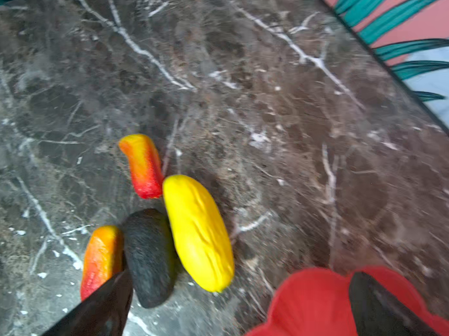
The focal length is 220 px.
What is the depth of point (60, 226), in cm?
25.7
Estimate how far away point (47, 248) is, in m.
0.250
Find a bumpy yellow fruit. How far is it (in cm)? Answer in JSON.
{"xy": [197, 224], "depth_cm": 22.6}
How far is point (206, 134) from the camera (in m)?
0.305
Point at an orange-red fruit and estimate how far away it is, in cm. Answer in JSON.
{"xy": [136, 145], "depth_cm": 26.0}
